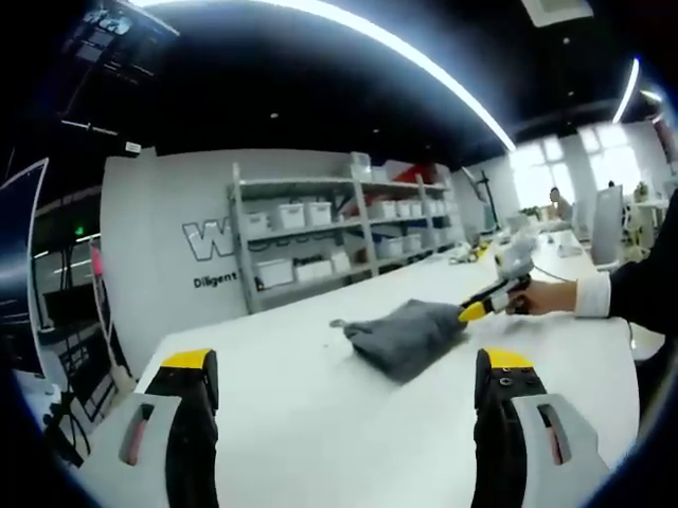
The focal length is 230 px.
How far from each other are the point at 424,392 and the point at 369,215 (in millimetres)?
3238

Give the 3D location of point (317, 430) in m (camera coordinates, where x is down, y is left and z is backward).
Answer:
(0.216, 0.031, -0.209)

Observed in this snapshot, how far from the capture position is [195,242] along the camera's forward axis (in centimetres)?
218.6

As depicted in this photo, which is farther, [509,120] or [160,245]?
[509,120]

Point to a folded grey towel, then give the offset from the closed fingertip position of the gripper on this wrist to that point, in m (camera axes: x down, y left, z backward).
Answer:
(408,333), offset (0.079, -0.107, -0.209)

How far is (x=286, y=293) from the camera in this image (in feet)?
8.820

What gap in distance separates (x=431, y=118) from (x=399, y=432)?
12.978 feet

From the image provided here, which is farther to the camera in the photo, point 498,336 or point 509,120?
point 509,120

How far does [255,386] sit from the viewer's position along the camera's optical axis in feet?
1.086

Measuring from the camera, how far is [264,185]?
88.13 inches

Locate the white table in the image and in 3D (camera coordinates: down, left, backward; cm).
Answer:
[307, 434], at (21.9, 4.3, -20.2)

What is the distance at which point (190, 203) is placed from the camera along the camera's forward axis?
2174 mm

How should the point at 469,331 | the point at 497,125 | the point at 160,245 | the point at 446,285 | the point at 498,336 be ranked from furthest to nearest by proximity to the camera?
the point at 497,125
the point at 160,245
the point at 446,285
the point at 469,331
the point at 498,336

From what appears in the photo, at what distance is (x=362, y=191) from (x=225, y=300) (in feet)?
8.085

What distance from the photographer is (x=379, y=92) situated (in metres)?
2.316

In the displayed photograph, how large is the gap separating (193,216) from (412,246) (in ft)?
10.660

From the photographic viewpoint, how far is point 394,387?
0.899 ft

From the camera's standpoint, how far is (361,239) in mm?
3545

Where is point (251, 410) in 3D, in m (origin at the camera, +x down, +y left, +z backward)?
(0.238, 0.139, -0.257)
